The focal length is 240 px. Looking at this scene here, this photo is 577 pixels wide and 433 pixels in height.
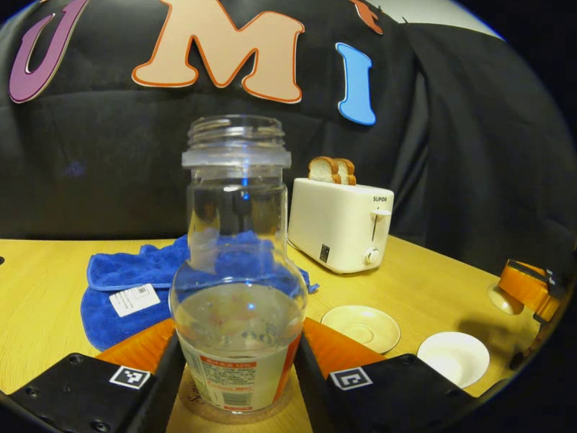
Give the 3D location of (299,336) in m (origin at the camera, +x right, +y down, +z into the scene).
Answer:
(0.008, 0.062, 0.093)

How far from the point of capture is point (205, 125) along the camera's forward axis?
73 millimetres

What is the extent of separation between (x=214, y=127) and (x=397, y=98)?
0.868 metres

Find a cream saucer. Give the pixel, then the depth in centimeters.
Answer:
[361, 328], 21.3 centimeters

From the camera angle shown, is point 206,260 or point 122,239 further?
point 122,239

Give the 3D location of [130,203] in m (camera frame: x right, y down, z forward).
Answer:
(-0.278, -0.028, 0.338)

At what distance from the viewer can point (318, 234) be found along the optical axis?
0.393 meters

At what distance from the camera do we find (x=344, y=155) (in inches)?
22.62

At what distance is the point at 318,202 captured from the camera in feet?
1.291

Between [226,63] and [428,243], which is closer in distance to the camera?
[226,63]

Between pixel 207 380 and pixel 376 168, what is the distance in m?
0.707

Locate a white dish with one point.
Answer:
[453,358]

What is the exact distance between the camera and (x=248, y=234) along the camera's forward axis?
80 millimetres

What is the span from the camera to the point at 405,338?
202mm

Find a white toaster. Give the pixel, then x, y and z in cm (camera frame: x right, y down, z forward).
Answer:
(341, 222), at (8.1, 1.1, 34.3)

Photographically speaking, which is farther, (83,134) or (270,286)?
(83,134)

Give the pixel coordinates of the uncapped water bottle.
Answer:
(236, 271)

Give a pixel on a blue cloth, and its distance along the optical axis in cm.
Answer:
(127, 294), 17.5 cm

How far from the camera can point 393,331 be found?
19.8 centimetres

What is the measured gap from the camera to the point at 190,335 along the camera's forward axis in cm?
7.6

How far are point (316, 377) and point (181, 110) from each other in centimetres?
43.2

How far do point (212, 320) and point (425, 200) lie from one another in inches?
39.62

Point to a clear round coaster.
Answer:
(279, 405)
